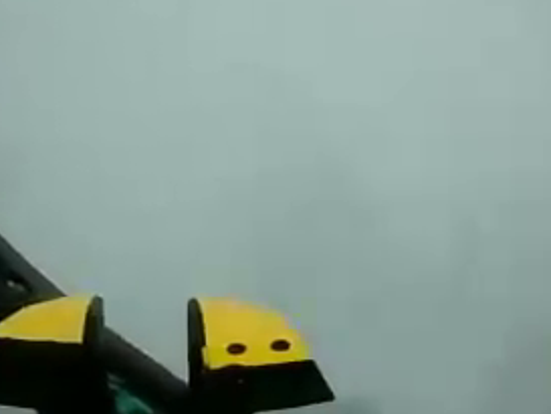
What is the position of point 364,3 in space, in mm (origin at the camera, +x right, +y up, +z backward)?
(188, 370, -742)

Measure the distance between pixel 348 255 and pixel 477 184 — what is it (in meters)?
0.258

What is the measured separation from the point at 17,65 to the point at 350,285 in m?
0.704

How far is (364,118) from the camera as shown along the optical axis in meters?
0.690

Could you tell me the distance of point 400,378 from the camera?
1.988ft

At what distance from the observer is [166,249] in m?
0.622

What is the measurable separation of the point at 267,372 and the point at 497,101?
2.582ft

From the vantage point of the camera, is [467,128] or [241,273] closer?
[241,273]

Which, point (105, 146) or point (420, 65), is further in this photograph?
point (420, 65)

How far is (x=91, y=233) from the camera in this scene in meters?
0.616

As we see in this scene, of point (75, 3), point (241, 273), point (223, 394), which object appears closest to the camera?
point (223, 394)

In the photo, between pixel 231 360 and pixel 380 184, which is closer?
pixel 231 360

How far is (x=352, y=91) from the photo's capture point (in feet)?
2.294

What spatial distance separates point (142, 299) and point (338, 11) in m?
0.601

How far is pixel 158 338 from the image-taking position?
0.593 m

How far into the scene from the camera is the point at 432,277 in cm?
64.1

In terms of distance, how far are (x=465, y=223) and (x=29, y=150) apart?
74.0 cm

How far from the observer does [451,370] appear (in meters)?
0.610

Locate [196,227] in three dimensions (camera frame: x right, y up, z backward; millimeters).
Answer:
(-116, -31, -634)

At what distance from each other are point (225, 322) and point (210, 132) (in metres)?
0.590

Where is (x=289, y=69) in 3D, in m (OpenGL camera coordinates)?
(0.029, 0.228, -0.699)

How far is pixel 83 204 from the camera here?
62.4cm

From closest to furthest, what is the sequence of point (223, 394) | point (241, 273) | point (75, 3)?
1. point (223, 394)
2. point (241, 273)
3. point (75, 3)
